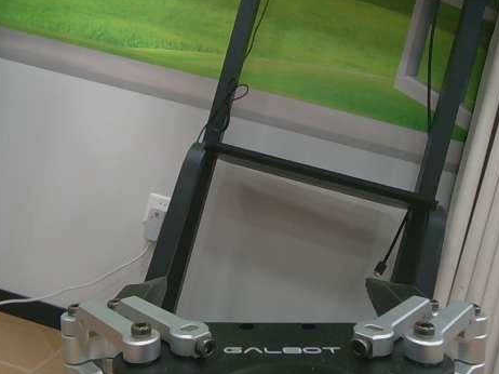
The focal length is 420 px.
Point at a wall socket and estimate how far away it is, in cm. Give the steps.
Pixel: (154, 210)
Endpoints: (147, 240), (160, 194)
Span in pixels = √((160 − 147)² + (240 − 194)²) = 48 px
True span ≈ 12.8 cm
Distance from the camera = focal length × true span / span in pixels = 420 × 12.8 / 48 = 112.0 cm
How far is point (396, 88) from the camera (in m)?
1.118
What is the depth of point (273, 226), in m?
1.137
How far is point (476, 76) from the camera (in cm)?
109.4
